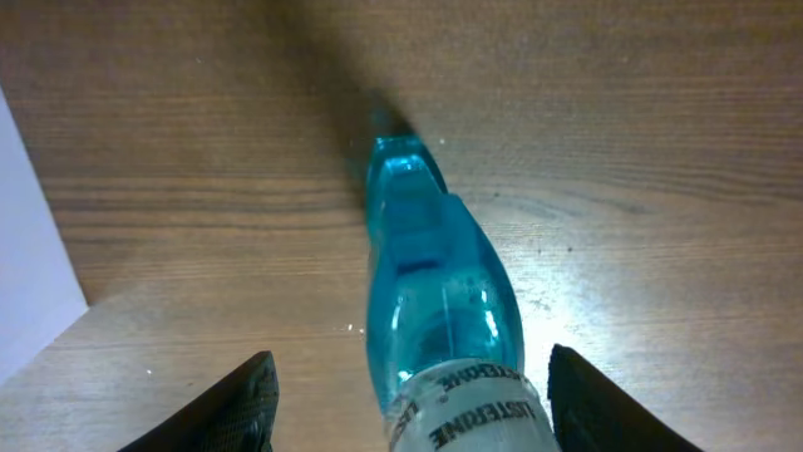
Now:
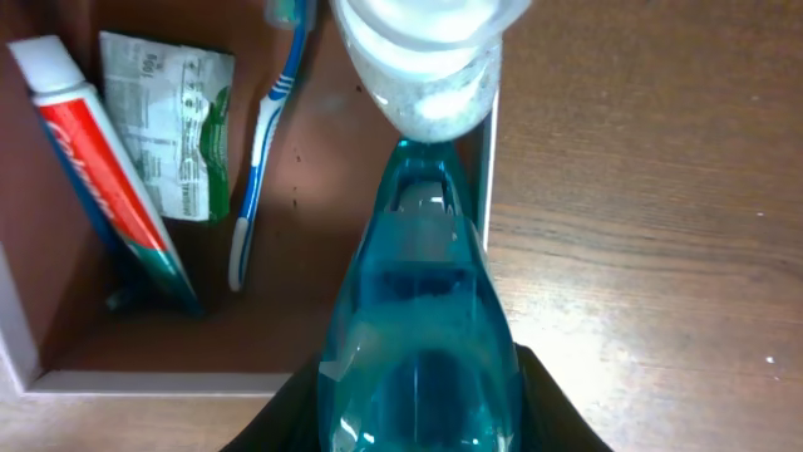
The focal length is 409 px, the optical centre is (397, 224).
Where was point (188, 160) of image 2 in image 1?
out of view
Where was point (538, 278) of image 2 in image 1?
[208, 256]
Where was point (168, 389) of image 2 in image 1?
out of view
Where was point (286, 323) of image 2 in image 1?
out of view
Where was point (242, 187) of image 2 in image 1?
out of view
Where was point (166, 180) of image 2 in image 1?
out of view
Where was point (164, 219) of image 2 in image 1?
out of view
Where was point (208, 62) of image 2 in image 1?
out of view
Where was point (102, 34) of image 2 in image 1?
out of view
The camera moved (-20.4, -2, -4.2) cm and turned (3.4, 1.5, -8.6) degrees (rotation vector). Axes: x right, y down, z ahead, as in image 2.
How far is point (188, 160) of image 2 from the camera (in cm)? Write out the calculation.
Match in image 1: out of view, so can't triangulate
Estimated depth: about 20.4 cm
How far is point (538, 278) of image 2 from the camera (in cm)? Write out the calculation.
Match in image 1: (208, 256)
Lens distortion: small
Corrected for the turn = (208, 256) rotated by (-3.4, -1.5, 8.6) degrees = (189, 251)
Parallax in x = 189 - 538 = -349 px
Pixels from centre = 189 - 397 = -208 px
Depth = (focal length * move right - pixels from centre * move ahead) / parallax = (409 * (-20.4) - (-208) * (-4.2)) / (-349) = (-8343.6 - 873.6) / (-349) = -9217.2 / (-349) = 26.4 cm
